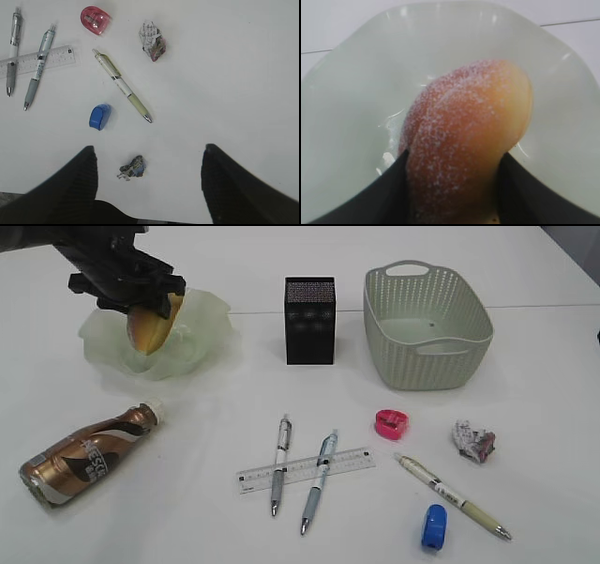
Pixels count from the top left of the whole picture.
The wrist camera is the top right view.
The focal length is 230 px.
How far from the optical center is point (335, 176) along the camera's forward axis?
0.530ft

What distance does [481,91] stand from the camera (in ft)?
0.32

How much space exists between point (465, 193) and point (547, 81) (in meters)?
0.12

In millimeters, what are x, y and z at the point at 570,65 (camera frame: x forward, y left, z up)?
(164, -85, 28)

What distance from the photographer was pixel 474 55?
0.606 ft

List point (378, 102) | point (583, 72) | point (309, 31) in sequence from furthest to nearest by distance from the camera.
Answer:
point (309, 31) > point (378, 102) > point (583, 72)

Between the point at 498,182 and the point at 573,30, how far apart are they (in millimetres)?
191

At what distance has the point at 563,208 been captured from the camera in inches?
2.70

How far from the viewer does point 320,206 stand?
15.1cm

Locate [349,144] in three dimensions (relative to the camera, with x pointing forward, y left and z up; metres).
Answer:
(0.172, 0.076, -0.030)

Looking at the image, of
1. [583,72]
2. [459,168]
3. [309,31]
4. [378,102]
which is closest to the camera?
[459,168]

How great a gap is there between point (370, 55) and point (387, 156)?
8.1cm

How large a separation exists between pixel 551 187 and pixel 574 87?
7.6 cm

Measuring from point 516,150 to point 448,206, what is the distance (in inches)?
4.73

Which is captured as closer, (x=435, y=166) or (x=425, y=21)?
(x=435, y=166)

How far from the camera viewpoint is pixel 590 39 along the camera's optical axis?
222 millimetres

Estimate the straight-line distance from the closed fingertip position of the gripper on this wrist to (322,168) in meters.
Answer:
0.10

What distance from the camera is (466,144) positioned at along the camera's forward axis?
0.09m

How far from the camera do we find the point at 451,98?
9.7cm

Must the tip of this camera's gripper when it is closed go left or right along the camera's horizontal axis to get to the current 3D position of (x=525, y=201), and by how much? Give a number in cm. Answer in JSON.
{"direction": "right", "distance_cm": 2.1}

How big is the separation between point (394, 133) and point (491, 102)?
0.12 metres

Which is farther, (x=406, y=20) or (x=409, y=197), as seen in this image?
(x=406, y=20)

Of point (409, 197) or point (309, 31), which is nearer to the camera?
point (409, 197)

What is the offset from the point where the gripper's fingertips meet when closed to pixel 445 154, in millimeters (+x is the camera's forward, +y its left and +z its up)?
(-33, 4, 13)

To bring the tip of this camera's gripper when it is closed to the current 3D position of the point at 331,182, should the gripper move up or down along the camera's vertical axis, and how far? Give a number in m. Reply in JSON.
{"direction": "down", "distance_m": 0.022}

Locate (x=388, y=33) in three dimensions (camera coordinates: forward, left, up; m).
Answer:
(0.163, 0.044, 0.050)

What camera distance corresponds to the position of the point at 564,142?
17.3cm
